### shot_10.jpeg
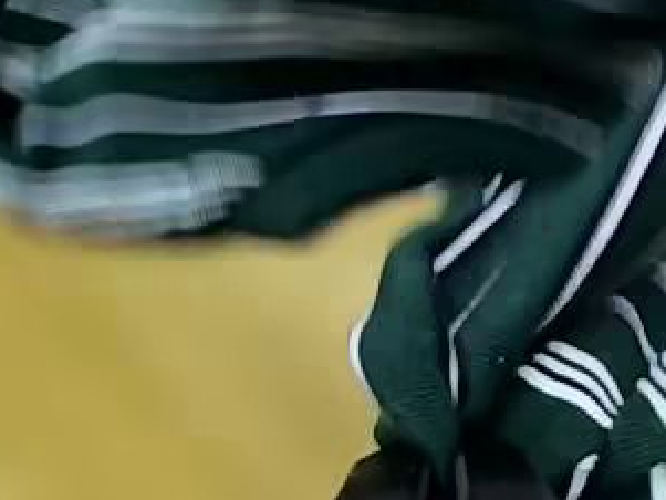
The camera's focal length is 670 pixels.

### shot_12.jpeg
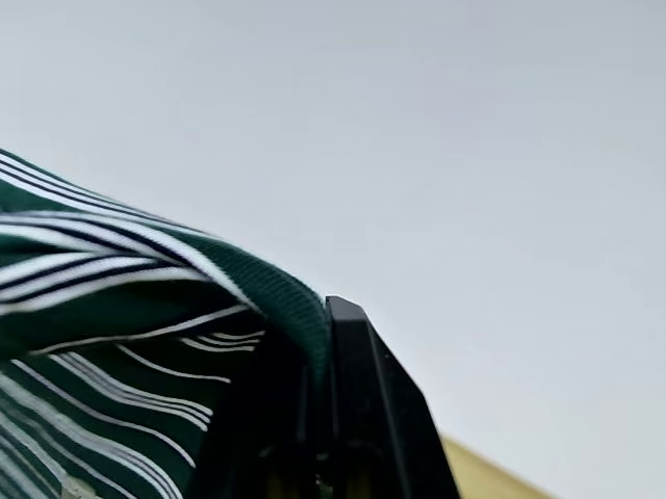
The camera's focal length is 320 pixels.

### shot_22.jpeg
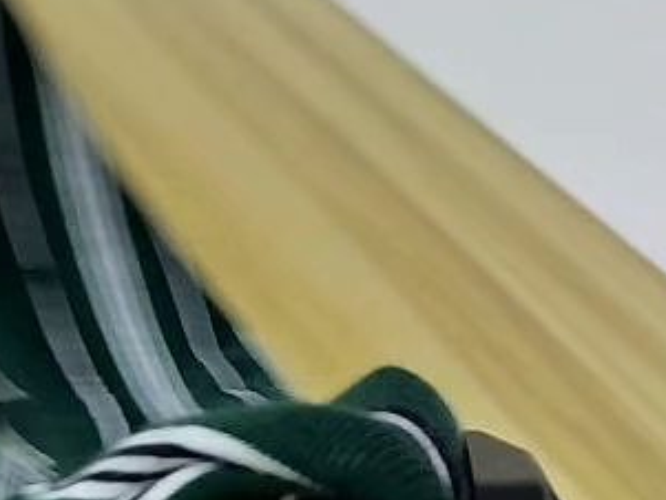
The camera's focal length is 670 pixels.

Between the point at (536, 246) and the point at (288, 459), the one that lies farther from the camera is the point at (536, 246).
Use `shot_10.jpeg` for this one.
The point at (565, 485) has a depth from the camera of 0.093 meters.
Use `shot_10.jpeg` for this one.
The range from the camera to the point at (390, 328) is 0.108 meters.
